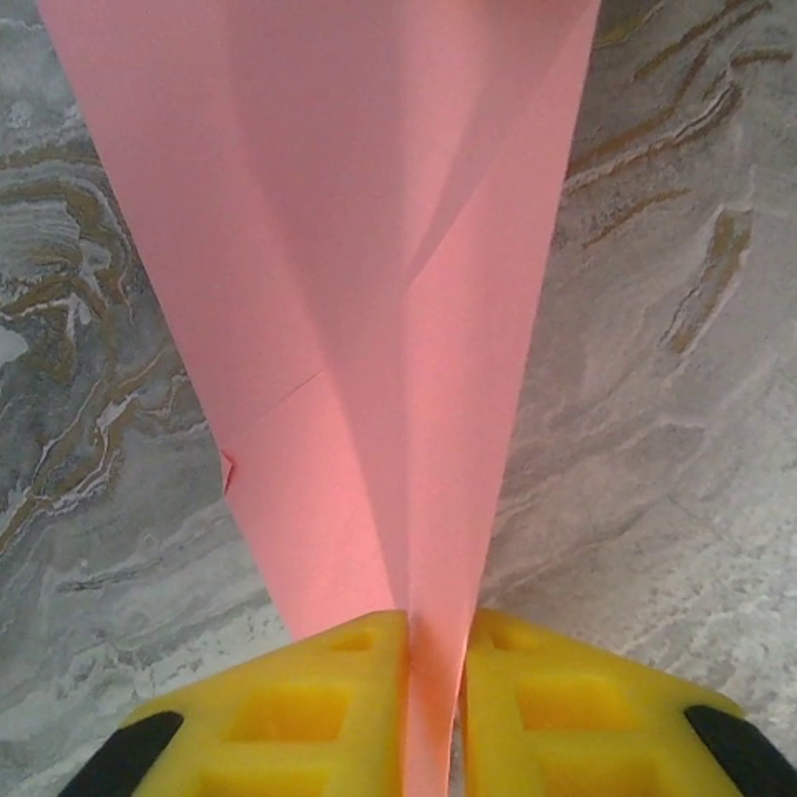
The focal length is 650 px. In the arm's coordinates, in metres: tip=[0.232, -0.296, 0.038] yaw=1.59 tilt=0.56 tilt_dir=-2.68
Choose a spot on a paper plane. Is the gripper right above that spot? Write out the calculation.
Paper plane: pixel (359, 251)
Where the gripper would land: (427, 644)
Gap right in the image ≈ -0.017 m
Gap up in the image ≈ 0.062 m
Image right, in the arm's axes = (cos(yaw), sin(yaw)) = (cos(1.59), sin(1.59)) = (-0.019, 1.000)
Image up, in the arm's axes = (-sin(yaw), cos(yaw)) = (-1.000, -0.019)
Move = gap right × image right + gap up × image up = -0.017 × (-0.019, 1.000) + 0.062 × (-1.000, -0.019) = (-0.062, -0.018) m
Goal = tip + move = (0.232, -0.296) + (-0.062, -0.018) = (0.170, -0.314) m
Length of the move = √((-0.062)² + (-0.018)²) = 0.065 m
Lined up (within 0.02 m)? 0.065 ≥ 0.02, so no
